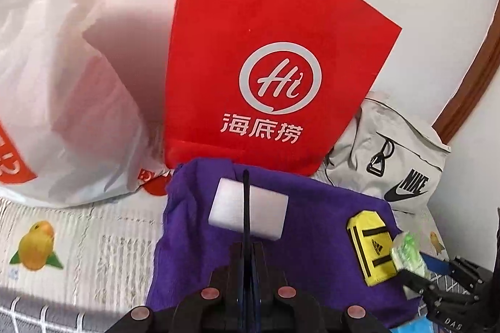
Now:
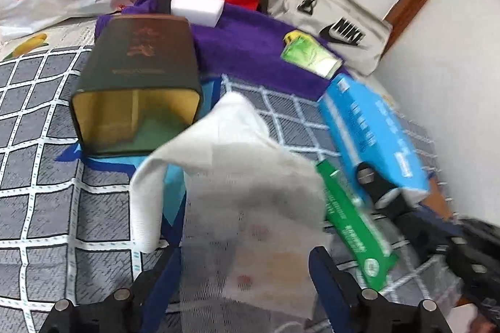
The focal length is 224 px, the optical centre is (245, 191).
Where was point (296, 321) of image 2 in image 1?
out of view
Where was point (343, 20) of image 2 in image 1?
[412, 172]
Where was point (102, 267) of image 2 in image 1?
out of view
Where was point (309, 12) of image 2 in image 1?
[380, 172]
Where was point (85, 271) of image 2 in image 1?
out of view
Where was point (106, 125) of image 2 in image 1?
out of view
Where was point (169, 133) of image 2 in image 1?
out of view
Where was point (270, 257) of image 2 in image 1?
out of view
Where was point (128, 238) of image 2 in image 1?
out of view
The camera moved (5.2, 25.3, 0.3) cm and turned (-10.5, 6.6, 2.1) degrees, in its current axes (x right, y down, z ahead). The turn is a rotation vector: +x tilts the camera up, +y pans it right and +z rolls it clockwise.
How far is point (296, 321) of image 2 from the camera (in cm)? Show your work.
Same point in image 1: out of view, so can't triangulate
Estimated depth ≈ 12.8 cm
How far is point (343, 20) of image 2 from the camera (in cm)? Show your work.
Same point in image 1: (412, 172)
Lens distortion: too large to triangulate
Estimated depth ≈ 33.2 cm
